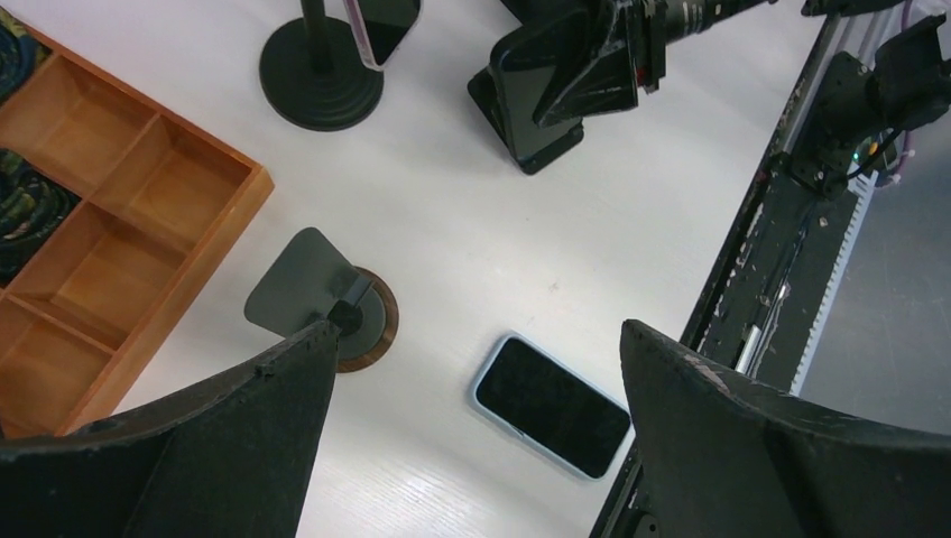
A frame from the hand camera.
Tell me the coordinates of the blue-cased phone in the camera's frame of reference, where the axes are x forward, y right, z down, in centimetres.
(44.2, 6.1, 12.4)

